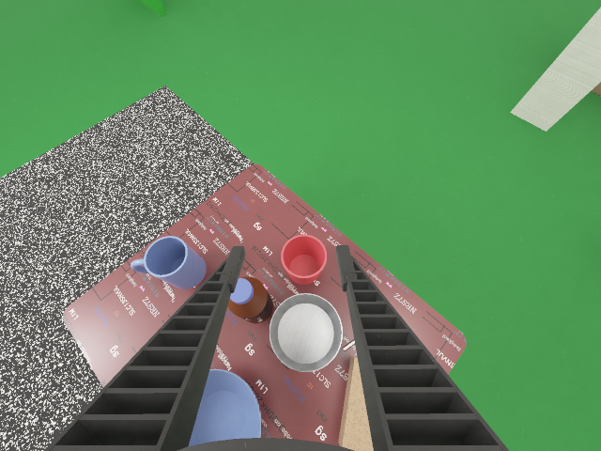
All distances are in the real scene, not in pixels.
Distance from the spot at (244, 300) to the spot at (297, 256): 174 mm
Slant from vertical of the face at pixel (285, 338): 90°
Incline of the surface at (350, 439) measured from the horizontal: 0°
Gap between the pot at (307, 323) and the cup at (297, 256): 19 mm
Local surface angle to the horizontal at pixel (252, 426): 53°
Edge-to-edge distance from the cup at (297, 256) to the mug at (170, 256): 141 mm
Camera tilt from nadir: 25°
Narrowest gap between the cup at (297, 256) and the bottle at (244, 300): 40 mm
